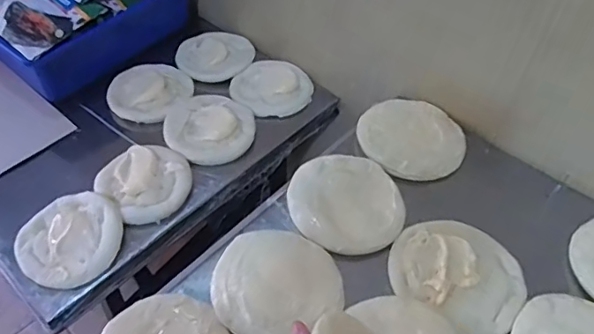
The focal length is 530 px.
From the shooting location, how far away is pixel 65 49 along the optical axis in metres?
0.878

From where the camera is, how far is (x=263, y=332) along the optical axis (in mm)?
585

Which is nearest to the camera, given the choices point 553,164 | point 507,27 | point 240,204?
point 507,27

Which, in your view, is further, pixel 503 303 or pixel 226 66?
pixel 226 66

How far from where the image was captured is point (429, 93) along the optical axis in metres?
0.830

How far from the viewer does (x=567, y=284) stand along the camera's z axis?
69.1 cm

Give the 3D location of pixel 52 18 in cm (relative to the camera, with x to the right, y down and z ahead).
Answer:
(-41.7, -25.5, 86.2)

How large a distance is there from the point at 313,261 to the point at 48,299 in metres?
0.359

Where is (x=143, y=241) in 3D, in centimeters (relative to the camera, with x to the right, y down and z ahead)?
(-21.9, 10.7, 74.8)

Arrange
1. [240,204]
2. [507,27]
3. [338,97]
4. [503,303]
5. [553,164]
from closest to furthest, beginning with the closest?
[503,303] → [507,27] → [553,164] → [240,204] → [338,97]

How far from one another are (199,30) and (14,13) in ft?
1.162

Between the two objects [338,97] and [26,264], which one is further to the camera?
[338,97]

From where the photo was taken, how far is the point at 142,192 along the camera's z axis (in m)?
0.785

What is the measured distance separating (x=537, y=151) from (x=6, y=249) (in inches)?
30.27

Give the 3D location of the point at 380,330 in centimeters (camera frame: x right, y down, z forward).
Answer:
(8.7, 17.3, 59.2)

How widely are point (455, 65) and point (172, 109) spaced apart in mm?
461

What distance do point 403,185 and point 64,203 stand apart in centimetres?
49.6

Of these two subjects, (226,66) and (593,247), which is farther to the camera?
(226,66)

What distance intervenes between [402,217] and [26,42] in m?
0.645

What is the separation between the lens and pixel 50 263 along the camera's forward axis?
705 millimetres

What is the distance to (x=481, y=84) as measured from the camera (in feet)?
2.548

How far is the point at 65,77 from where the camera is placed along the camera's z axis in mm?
922

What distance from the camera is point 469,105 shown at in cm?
80.8
